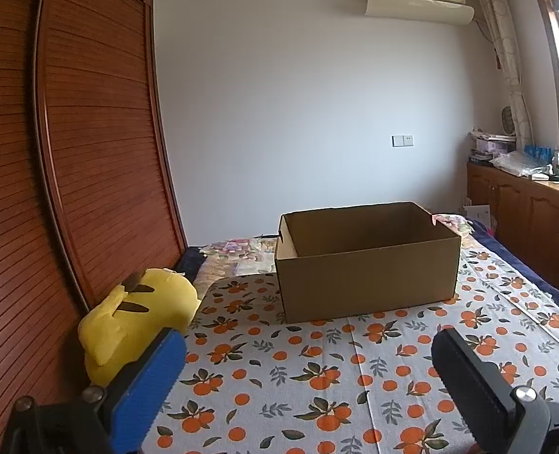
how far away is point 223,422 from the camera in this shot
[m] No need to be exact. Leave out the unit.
0.30
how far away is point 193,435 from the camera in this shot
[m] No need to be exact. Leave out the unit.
0.28
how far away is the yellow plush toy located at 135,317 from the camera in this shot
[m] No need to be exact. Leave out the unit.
0.64
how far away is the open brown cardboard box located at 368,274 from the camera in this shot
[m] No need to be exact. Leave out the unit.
0.44
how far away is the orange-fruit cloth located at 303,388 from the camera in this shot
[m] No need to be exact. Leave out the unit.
0.34
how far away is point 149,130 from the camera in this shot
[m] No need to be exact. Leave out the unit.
1.15
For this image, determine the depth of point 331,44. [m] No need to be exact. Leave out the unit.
1.89
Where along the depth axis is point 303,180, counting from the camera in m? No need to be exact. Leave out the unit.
2.25
